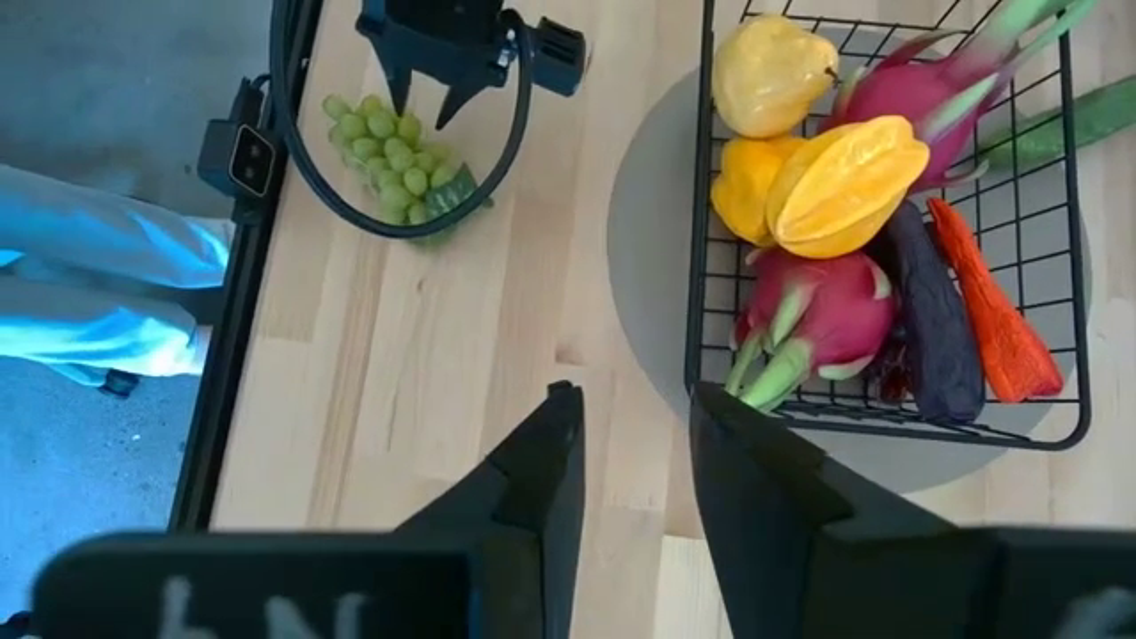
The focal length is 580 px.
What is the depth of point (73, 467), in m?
1.183
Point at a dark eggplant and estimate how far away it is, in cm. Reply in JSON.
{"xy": [932, 302], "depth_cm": 35.2}
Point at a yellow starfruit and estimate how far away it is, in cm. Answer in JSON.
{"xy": [851, 183], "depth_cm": 34.0}
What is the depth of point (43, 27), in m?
1.350
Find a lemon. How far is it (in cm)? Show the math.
Position in the image: (776, 77)
Opposite edges: (729, 34), (808, 113)
Apparent size = √((808 - 729)² + (113 - 34)²) = 112 px
True size ≈ 7.6 cm
Depth = focal length × true size / apparent size = 580 × 7.6 / 112 = 39.4 cm
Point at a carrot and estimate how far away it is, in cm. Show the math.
Position in the image: (986, 302)
Opposite edges: (934, 200), (1032, 396)
Apparent size = √((1032 - 934)² + (396 - 200)²) = 219 px
True size ≈ 14.1 cm
Depth = focal length × true size / apparent size = 580 × 14.1 / 219 = 37.3 cm
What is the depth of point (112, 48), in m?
1.339
